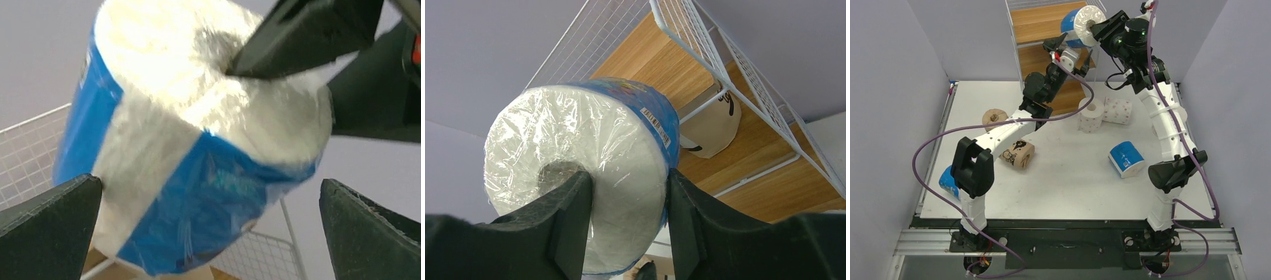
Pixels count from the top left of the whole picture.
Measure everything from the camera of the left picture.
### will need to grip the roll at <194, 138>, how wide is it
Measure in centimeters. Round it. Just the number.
9

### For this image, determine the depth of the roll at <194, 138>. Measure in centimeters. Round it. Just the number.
12

